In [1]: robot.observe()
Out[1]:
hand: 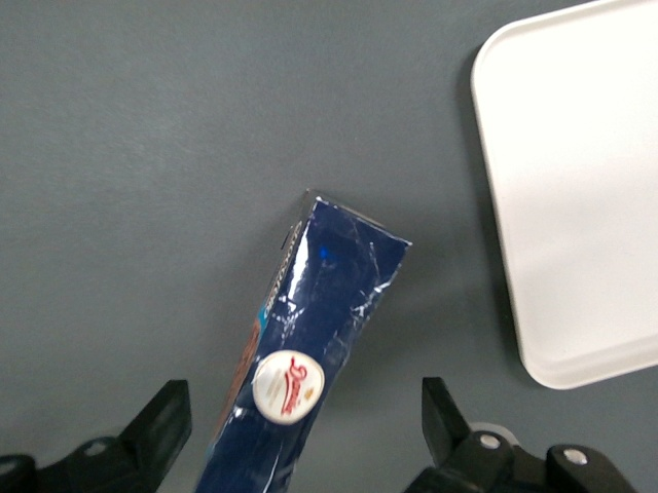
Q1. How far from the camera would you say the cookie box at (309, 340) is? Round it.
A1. 6 inches.

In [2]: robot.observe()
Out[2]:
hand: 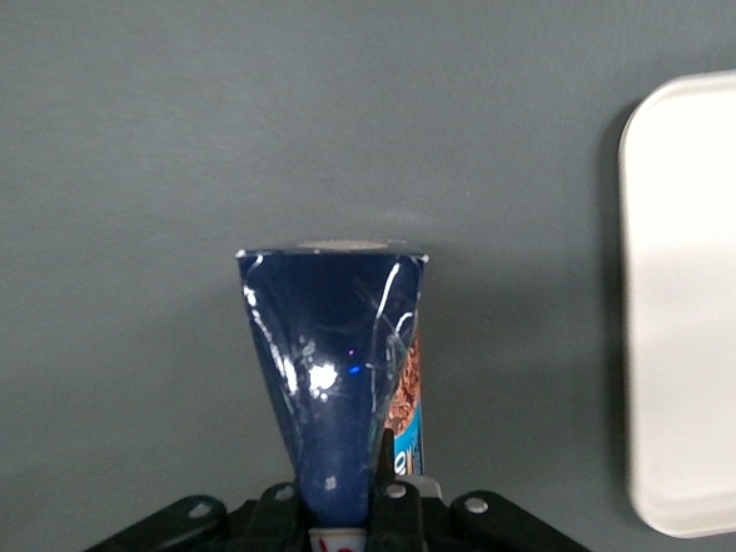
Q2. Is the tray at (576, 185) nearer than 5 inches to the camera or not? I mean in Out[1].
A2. No.

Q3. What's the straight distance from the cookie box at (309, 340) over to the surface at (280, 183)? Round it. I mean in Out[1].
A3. 5 inches.

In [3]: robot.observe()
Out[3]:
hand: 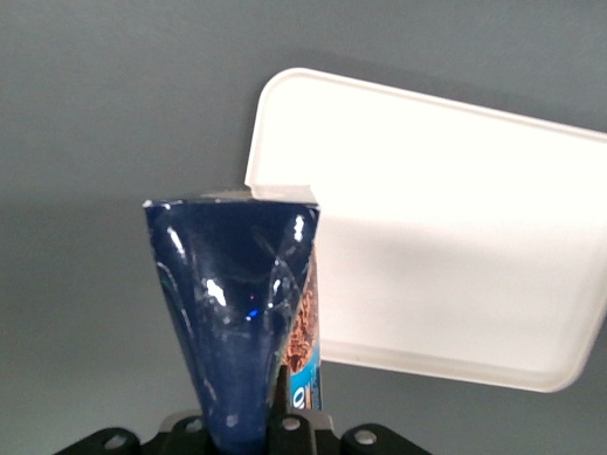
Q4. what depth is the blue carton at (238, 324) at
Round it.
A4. 4 inches.

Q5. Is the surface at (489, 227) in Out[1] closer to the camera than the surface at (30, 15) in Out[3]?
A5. Yes.

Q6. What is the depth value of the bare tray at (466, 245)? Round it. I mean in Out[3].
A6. 16 inches.

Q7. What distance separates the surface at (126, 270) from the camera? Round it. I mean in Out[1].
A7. 10 inches.

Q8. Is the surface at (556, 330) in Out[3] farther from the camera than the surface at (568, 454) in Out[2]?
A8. Yes.

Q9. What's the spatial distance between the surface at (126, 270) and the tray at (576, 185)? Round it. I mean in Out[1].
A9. 12 inches.

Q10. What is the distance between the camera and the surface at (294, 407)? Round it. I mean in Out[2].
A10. 4 inches.

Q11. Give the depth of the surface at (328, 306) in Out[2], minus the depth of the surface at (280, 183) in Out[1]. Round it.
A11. -5 inches.

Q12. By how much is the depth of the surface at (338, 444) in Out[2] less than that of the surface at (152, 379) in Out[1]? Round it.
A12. 7 inches.

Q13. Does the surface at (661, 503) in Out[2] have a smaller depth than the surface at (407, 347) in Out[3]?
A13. Yes.

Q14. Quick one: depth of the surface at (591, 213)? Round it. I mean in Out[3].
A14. 16 inches.

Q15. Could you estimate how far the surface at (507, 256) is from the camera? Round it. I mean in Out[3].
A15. 16 inches.

